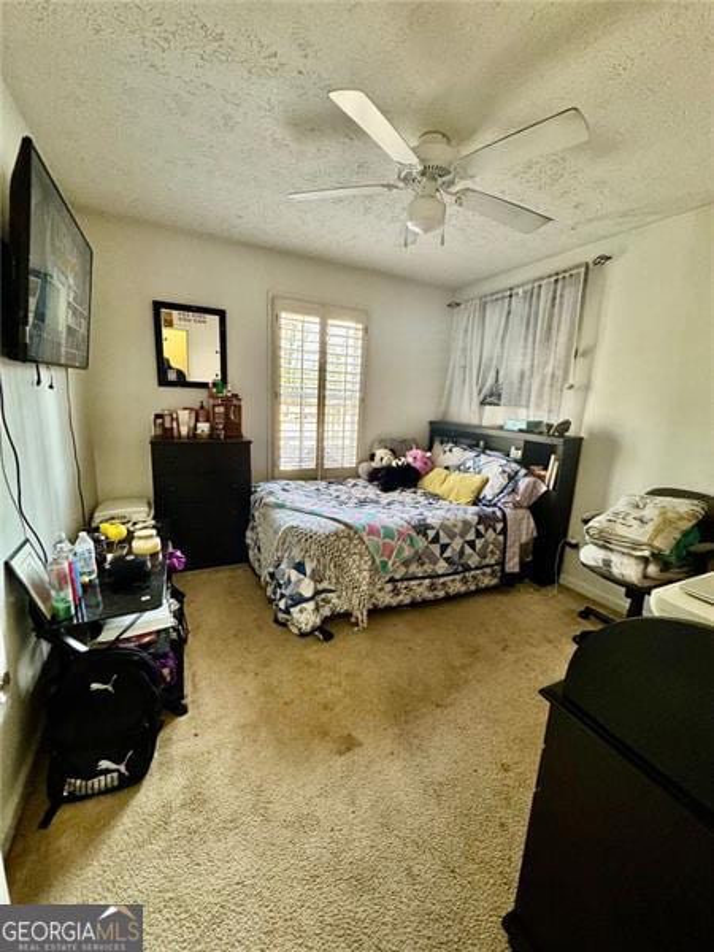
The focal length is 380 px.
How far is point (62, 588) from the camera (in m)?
1.430
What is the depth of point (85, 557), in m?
1.675
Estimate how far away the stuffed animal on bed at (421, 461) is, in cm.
372.9
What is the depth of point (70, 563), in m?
1.502
